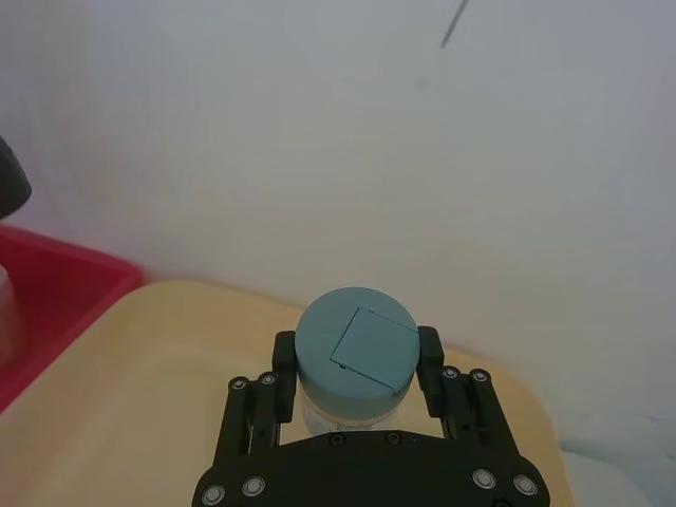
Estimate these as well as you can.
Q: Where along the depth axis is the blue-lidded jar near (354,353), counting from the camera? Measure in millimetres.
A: ~157 millimetres.
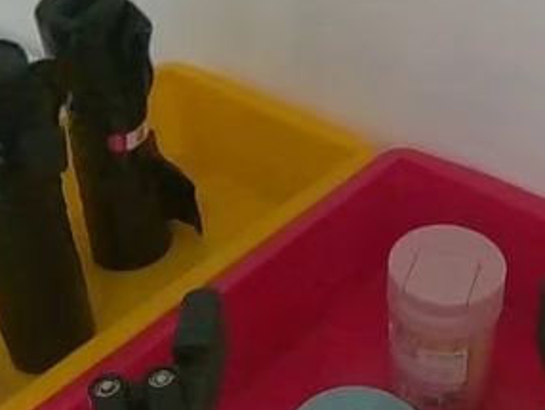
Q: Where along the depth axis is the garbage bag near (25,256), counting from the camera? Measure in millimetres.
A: ~341 millimetres.
